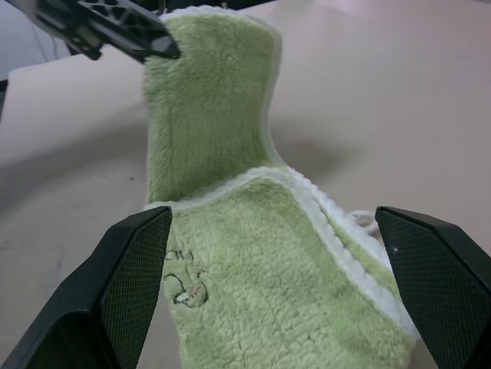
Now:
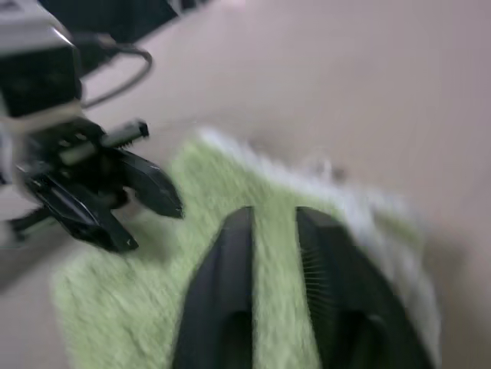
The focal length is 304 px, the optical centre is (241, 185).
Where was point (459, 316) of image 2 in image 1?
out of view
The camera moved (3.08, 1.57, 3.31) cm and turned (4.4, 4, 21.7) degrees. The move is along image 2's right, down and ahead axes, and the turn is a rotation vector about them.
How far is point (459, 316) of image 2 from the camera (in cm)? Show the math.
Same point in image 1: out of view, so can't triangulate
Depth ≈ 11.1 cm
